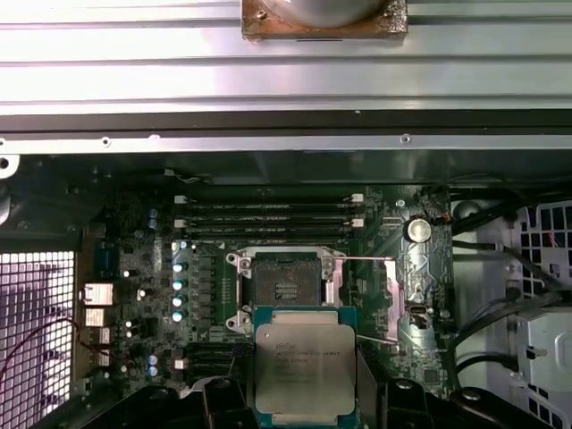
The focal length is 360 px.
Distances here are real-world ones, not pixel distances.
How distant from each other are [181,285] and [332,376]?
183 millimetres

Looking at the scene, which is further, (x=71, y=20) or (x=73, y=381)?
(x=71, y=20)

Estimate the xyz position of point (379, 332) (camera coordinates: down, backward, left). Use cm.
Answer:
(9.6, -29.9, -8.1)

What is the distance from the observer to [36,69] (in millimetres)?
340

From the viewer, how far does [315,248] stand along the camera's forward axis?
30.3cm

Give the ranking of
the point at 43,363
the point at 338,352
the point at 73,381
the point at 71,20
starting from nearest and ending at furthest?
1. the point at 338,352
2. the point at 73,381
3. the point at 43,363
4. the point at 71,20

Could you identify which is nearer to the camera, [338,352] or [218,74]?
[338,352]

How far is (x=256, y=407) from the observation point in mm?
151

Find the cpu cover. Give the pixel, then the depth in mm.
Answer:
(392, 290), 252 mm

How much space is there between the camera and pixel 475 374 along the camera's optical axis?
12.11 inches

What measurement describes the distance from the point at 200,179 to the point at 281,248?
9.0 centimetres

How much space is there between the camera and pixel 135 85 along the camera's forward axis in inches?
13.30

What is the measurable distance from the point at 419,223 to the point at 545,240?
9.6 centimetres

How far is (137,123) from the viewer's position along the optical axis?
0.533 ft

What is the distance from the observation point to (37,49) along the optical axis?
0.341m

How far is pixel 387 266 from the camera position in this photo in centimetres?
25.5

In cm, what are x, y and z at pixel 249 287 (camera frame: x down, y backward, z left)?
(5.9, -30.2, 2.9)

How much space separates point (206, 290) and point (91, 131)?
171 mm
